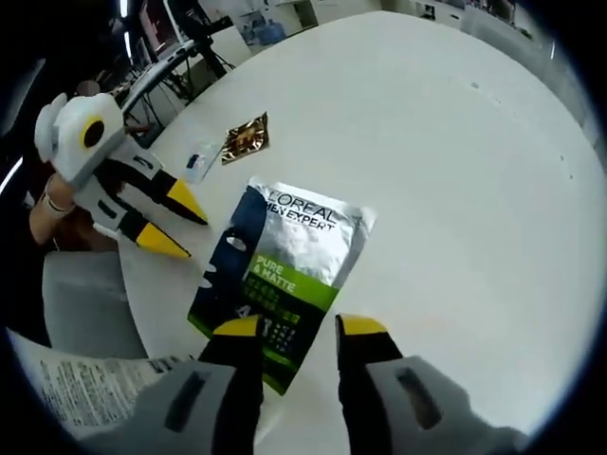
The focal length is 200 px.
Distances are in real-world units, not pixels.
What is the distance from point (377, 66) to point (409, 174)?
208 millimetres

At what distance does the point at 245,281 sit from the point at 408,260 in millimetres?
124

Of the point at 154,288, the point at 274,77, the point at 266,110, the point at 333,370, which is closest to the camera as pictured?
the point at 333,370

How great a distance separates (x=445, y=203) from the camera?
12.7cm

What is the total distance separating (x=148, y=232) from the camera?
127 millimetres

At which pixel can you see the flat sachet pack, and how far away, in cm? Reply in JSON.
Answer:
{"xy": [285, 280], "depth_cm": 14.2}

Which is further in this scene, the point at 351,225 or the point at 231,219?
the point at 231,219

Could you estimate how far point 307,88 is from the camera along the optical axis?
0.225m

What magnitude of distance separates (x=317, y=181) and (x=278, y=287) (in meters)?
0.092

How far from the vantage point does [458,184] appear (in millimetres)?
128

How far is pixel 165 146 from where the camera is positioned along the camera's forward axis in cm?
30.2

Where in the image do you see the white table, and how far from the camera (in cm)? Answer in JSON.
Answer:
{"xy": [455, 171], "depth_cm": 13.2}

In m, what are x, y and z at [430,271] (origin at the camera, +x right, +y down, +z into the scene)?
(0.090, 0.031, 0.116)

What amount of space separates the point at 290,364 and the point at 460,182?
0.199 meters

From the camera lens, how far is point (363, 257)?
0.134 m

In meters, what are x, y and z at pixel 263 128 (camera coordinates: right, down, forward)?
(-0.046, -0.118, 0.216)

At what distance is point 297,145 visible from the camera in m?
0.189

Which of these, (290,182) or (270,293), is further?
(290,182)

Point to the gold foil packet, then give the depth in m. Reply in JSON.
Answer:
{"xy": [246, 137], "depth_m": 0.219}

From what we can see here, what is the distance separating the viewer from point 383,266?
0.128m
